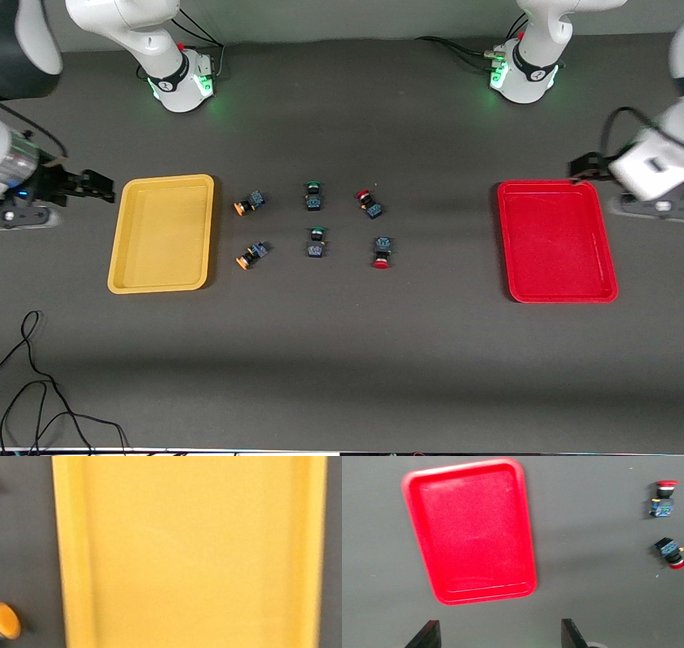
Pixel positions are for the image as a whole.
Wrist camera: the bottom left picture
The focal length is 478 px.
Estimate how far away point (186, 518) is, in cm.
50.3
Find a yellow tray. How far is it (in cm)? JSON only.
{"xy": [189, 552], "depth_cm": 51.3}
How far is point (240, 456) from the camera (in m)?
0.49
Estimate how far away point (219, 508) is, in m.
0.50
